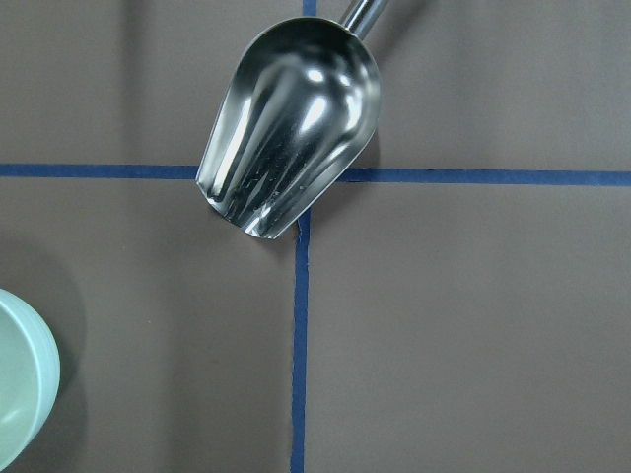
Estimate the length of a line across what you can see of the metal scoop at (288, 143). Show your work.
Real size: about 14.8 cm
Edges: (253, 236), (334, 22)
Size in pixels = sqrt((334 - 253)^2 + (236 - 22)^2) = 229 px
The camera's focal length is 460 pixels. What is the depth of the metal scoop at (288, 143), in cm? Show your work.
Depth = focal length * real size / size in pixels = 460 * 14.8 / 229 = 29.7 cm
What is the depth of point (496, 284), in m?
0.320
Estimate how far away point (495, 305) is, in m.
0.320
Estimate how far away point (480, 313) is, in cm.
32.1
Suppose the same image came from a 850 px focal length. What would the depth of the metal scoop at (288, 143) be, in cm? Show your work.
Depth = focal length * real size / size in pixels = 850 * 14.8 / 229 = 54.9 cm
